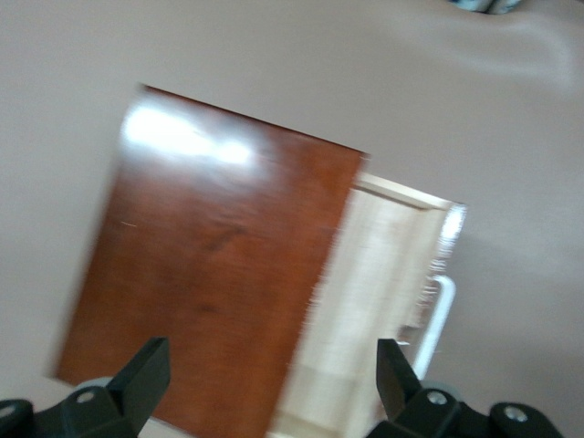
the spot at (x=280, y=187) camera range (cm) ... 36.4
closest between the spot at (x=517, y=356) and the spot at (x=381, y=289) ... spot at (x=381, y=289)
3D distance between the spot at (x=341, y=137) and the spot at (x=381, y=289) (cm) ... 25.7
